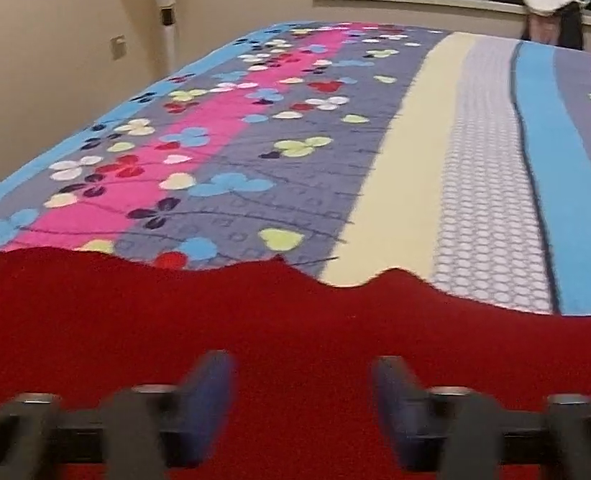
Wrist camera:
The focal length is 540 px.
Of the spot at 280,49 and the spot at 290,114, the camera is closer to the spot at 290,114.
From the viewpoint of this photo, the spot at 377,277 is 418 mm away.
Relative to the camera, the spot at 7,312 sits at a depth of 357 mm.
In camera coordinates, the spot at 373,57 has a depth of 1165 mm.
